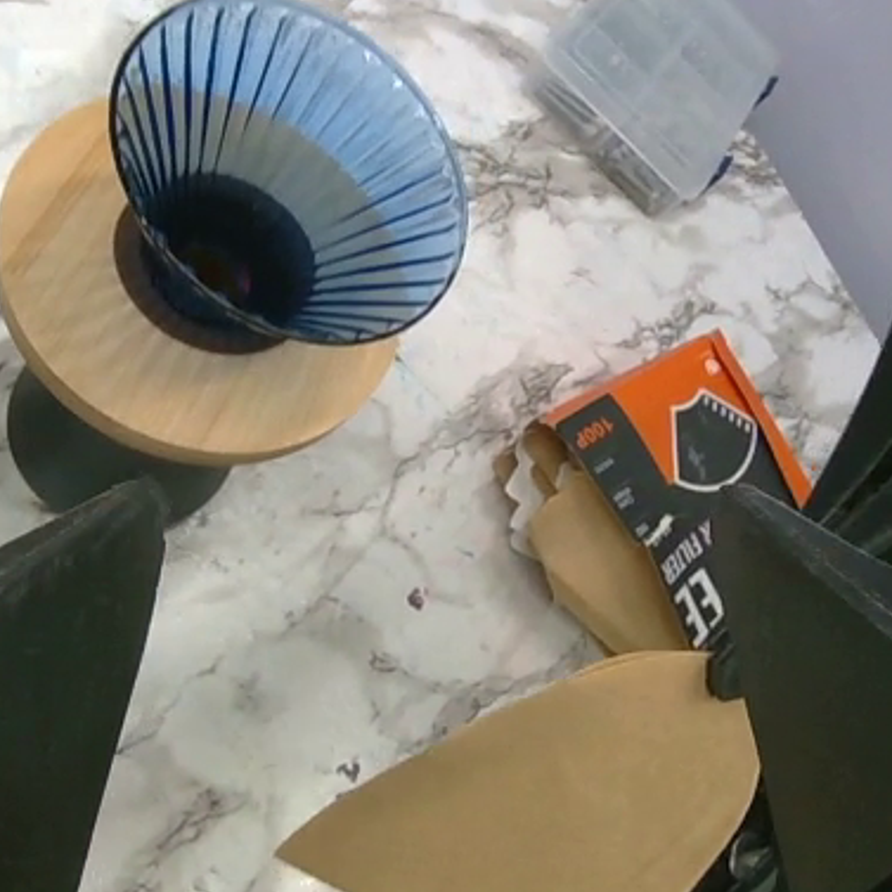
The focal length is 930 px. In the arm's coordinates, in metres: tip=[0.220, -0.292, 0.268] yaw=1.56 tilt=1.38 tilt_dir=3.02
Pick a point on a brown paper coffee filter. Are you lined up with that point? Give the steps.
Brown paper coffee filter: at (604, 578)
Going straight down, the gripper lands at: (114, 711)
Gap right in the image: about 0.202 m
Gap up in the image: about 0.071 m
Image right, in the arm's axes = (cos(yaw), sin(yaw)) = (cos(1.56), sin(1.56)) = (0.011, 1.000)
Image up, in the arm's axes = (-sin(yaw), cos(yaw)) = (-1.000, 0.011)
Move = gap right * image right + gap up * image up = 0.202 * (0.011, 1.000) + 0.071 * (-1.000, 0.011) = (-0.069, 0.203) m
Target = tip + move = (0.220, -0.292) + (-0.069, 0.203) = (0.151, -0.089) m
Distance to move = sqrt((-0.069)^2 + 0.203^2) = 0.214 m
Lined up (within 0.02 m)? 0.214 >= 0.02, so no
